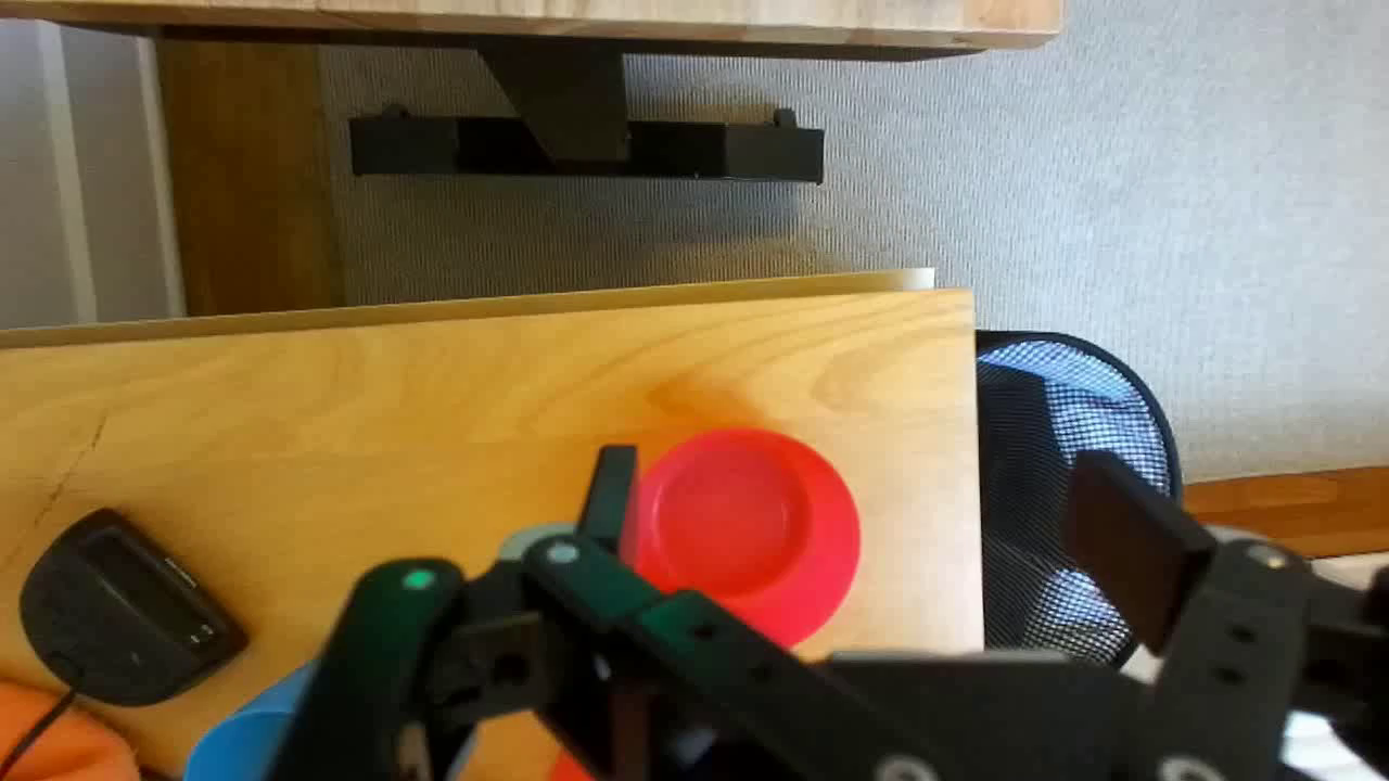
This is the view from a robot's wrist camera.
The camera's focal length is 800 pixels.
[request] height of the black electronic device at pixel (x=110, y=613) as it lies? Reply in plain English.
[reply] It stands 3.2 centimeters high.
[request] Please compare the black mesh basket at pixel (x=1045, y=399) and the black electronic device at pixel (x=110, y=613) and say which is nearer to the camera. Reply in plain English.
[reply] The black electronic device is closer to the camera.
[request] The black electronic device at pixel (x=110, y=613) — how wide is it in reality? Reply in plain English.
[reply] It measures about 9.4 centimeters.
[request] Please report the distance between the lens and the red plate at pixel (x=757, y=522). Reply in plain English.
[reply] I'd estimate 39.9 centimeters.
